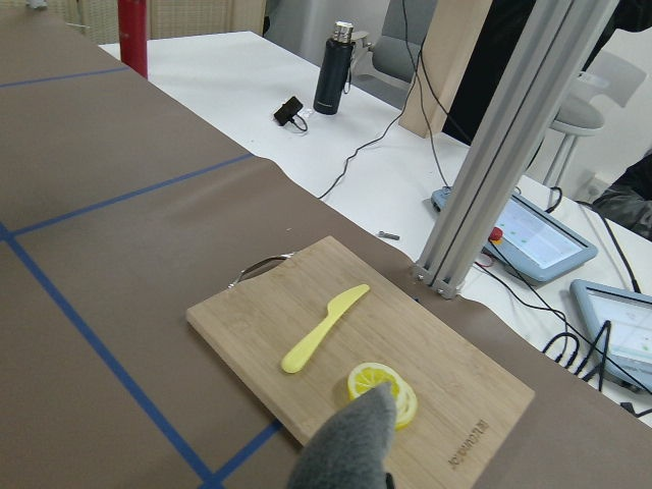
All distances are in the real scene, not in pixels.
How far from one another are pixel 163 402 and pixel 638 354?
722 millimetres

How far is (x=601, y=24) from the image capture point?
1.382 ft

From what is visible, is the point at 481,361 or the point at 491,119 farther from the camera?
the point at 481,361

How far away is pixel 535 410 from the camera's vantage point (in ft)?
1.736

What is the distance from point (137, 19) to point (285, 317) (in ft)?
2.999

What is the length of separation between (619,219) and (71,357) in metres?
1.266

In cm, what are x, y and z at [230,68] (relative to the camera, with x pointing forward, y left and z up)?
(140.6, 28.8, 52.0)

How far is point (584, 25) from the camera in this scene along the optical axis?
1.396 feet

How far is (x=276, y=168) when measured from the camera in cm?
80.8

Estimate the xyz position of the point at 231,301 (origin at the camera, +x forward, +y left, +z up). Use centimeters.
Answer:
(54.3, 11.0, -6.7)

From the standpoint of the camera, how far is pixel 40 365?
1.480ft

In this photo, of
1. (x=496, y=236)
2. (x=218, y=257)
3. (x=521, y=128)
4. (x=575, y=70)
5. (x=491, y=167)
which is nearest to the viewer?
(x=575, y=70)

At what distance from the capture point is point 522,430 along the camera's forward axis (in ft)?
1.654

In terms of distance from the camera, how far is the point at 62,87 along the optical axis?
0.879 metres

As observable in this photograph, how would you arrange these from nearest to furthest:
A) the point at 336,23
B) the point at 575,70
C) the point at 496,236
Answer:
the point at 575,70 → the point at 496,236 → the point at 336,23

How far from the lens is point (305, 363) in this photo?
19.41 inches

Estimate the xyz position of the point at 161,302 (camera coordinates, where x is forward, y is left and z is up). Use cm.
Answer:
(54.0, 19.0, -6.8)

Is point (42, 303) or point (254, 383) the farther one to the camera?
point (42, 303)

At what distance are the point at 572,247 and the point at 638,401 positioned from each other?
1.164ft

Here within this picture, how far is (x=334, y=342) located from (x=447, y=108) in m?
0.970

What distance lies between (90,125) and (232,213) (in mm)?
322

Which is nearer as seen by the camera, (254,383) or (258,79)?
(254,383)

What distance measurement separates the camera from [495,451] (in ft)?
1.520
